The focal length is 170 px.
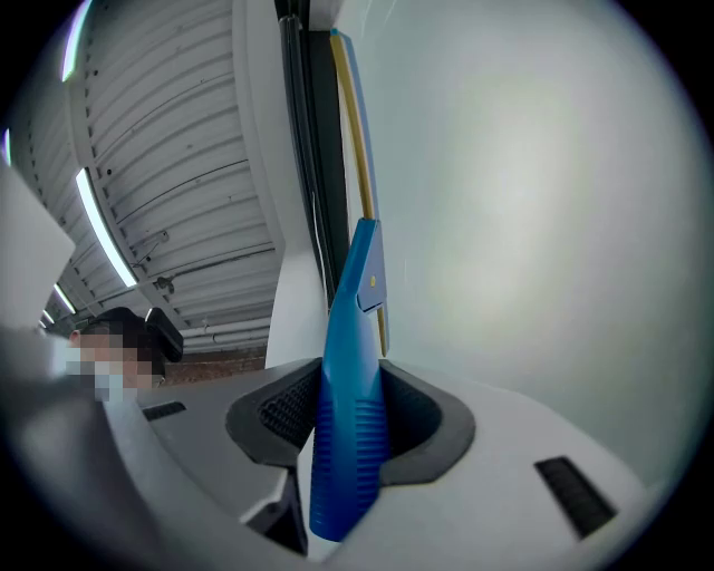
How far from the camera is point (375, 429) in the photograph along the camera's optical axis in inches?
2.57

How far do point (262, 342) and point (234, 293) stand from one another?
0.643 meters

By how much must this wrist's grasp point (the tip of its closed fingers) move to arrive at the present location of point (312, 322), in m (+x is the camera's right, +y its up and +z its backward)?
(-0.158, -0.104, -0.535)

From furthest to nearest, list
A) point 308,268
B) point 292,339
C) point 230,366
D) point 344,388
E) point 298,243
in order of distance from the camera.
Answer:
point 230,366 > point 298,243 > point 308,268 > point 292,339 > point 344,388

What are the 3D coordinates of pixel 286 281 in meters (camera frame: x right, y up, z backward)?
(-0.363, 0.007, -0.852)

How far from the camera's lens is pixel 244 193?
111.1 centimetres

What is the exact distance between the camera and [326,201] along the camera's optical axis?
388 millimetres

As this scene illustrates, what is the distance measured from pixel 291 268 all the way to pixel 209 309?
5.600ft

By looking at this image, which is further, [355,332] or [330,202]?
[330,202]

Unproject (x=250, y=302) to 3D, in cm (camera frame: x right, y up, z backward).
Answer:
(-124.2, -23.6, -181.1)

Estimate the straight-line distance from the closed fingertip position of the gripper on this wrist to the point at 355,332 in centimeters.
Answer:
2.8

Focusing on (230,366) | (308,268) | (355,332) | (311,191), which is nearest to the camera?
(355,332)

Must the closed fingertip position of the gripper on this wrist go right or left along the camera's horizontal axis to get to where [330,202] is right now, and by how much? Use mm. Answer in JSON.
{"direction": "left", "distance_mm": 53}

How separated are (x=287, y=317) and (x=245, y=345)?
152.2 centimetres

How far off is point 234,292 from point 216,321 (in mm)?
493

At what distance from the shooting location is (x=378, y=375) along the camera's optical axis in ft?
0.280

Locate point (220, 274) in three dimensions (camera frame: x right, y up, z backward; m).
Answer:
(-1.406, 0.085, -1.486)

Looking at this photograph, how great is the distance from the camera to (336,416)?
6.8 centimetres

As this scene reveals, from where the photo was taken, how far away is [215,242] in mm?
1282

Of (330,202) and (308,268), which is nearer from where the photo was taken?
(330,202)

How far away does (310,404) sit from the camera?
0.077 meters

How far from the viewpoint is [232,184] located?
1.035m

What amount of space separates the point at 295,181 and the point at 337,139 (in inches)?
30.38

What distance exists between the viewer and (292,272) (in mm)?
904

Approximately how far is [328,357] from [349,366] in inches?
0.52

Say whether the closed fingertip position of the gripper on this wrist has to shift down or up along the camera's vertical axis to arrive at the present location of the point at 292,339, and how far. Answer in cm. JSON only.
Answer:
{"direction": "down", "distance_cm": 15.7}

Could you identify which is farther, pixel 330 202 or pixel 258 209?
pixel 258 209
